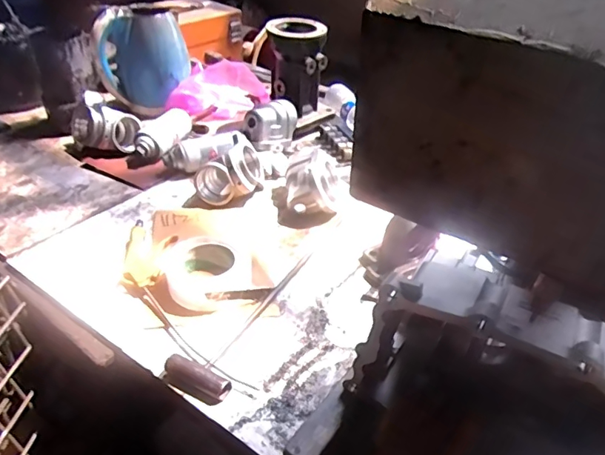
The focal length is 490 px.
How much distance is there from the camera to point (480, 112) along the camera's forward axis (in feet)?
0.779

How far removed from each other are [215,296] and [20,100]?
0.837m

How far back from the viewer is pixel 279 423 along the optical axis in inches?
21.43

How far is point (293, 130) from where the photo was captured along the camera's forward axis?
1081 mm

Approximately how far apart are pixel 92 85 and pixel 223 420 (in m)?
0.903

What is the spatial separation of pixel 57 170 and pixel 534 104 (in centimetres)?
97.0

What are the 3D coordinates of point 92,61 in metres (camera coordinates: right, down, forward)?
(-0.449, -0.348, 1.121)

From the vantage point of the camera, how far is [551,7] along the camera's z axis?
8.65 inches

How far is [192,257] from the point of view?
0.735 metres

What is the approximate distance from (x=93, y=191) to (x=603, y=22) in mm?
890

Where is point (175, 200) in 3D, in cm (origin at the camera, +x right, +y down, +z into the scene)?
(-23.0, -4.5, 91.6)

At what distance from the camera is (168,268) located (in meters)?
0.721

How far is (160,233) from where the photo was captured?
83.7 centimetres

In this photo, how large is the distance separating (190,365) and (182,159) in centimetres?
48.9

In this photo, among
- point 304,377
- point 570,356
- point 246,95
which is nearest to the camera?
point 570,356

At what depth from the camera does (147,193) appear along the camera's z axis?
3.022 feet

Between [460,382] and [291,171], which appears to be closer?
[460,382]

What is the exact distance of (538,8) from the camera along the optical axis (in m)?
0.221

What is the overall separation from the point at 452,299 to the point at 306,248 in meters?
0.439

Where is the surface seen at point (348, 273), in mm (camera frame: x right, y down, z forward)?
(72, 74, 759)

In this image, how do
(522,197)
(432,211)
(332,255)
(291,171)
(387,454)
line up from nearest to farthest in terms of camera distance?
(522,197)
(432,211)
(387,454)
(332,255)
(291,171)

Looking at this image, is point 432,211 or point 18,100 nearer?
point 432,211

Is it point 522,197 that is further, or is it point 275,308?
point 275,308
